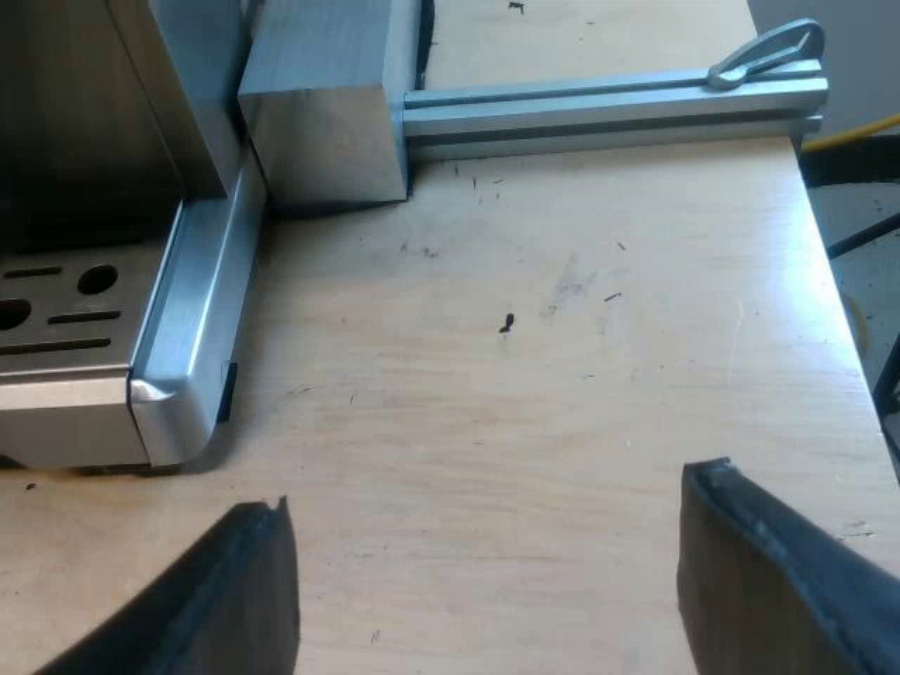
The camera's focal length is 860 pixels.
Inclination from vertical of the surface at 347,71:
88°
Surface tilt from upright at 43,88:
1°
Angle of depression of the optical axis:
50°
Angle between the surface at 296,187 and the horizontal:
89°
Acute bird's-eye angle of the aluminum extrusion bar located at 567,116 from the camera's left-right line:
2°
